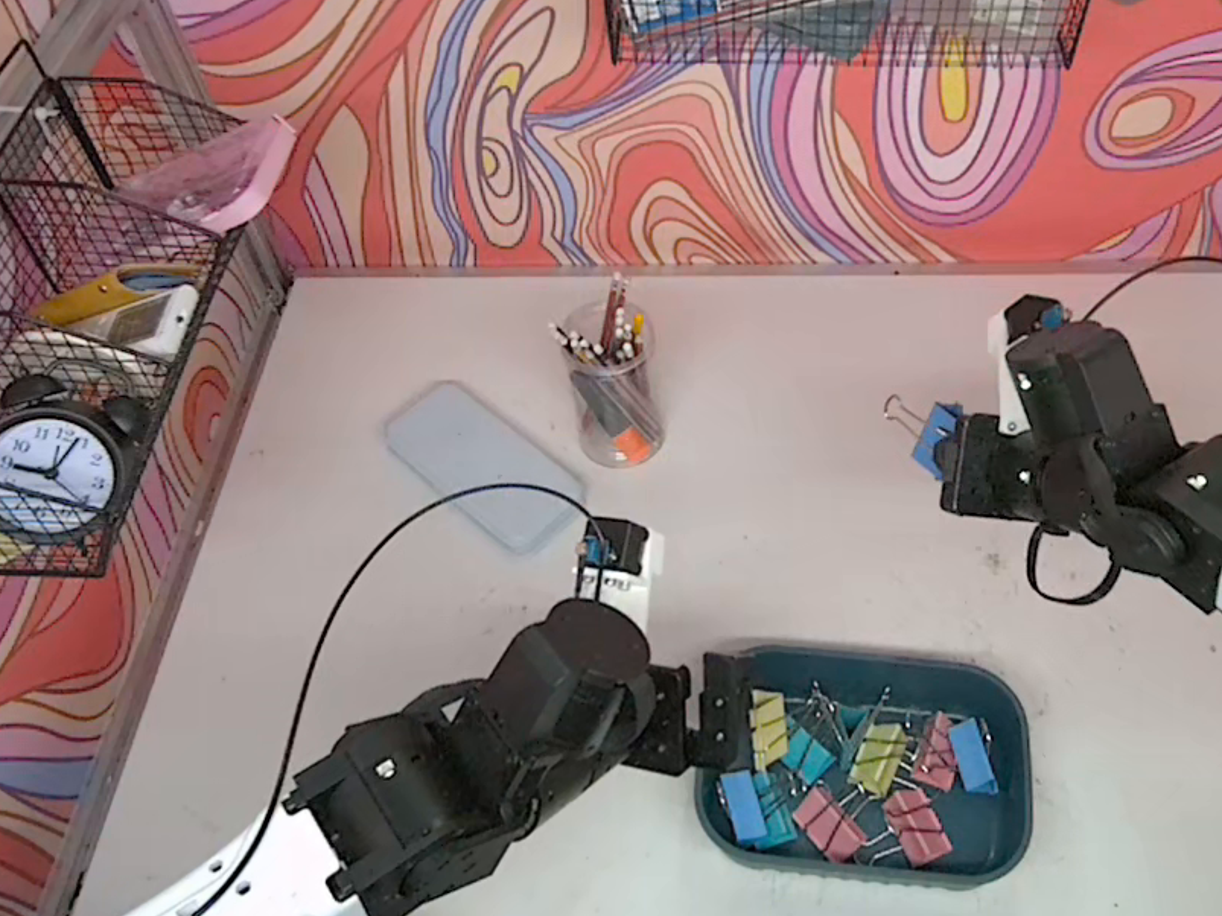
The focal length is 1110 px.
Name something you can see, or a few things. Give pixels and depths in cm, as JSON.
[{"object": "green yellow binder clip", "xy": [880, 750], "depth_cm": 87.2}, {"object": "yellow white box", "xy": [152, 309], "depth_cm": 75.4}, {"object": "clear cup with pens", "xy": [606, 353], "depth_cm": 94.5}, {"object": "pink plastic item", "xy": [221, 183], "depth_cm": 78.6}, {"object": "black alarm clock", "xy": [50, 472], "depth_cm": 68.8}]
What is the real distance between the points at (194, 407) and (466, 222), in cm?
33.0
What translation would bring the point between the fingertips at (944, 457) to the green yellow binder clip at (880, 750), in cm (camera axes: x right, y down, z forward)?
-4.2, 23.3, 4.9
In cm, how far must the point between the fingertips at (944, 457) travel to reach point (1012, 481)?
13.1
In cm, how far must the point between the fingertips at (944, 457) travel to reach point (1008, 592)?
22.0
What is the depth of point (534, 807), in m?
0.56
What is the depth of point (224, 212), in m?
0.79
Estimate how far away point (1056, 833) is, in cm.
86.1
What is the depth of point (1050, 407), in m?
0.62
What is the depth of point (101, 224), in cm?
78.0
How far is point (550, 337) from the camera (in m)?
0.95
